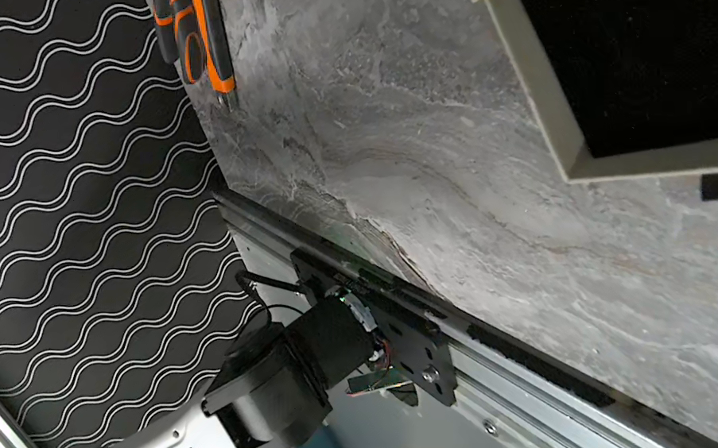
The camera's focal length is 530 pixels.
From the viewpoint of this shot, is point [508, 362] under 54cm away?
Yes
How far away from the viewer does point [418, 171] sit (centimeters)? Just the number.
32.7
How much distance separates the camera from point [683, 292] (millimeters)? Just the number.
240
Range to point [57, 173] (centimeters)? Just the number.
56.7
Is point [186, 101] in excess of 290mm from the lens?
Yes
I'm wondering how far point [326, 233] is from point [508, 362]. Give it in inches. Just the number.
7.2
